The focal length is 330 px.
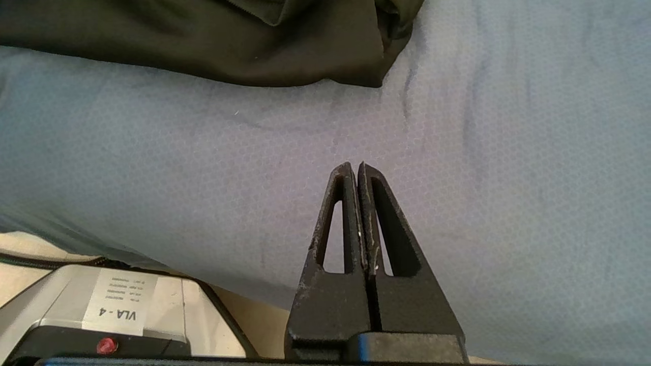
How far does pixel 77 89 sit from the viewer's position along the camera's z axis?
32.9cm

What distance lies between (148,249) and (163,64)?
192mm

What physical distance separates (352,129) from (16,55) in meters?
0.36

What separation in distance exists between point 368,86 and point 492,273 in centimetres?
21.1

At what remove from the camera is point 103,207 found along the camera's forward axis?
32.9 cm

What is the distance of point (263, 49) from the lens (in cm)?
31.2

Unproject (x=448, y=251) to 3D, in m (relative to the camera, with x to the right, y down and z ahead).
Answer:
(0.110, 0.061, 0.295)

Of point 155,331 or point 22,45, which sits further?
point 155,331

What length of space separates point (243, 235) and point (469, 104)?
0.26m

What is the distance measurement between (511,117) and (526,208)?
0.09 m

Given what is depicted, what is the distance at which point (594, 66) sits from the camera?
0.35 metres

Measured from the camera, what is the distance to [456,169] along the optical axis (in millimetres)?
309

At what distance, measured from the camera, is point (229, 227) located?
31.6 centimetres

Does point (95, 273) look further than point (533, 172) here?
Yes

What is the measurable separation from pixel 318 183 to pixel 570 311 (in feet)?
0.86

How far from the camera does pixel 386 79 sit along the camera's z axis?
0.34 metres

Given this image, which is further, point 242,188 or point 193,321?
point 193,321

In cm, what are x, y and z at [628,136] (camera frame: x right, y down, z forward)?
(30.3, -4.8, 32.5)

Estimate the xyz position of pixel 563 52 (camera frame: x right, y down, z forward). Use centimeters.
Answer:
(25.8, -14.4, 35.2)

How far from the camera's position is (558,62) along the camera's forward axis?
0.35 meters

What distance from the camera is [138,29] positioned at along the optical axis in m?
0.31
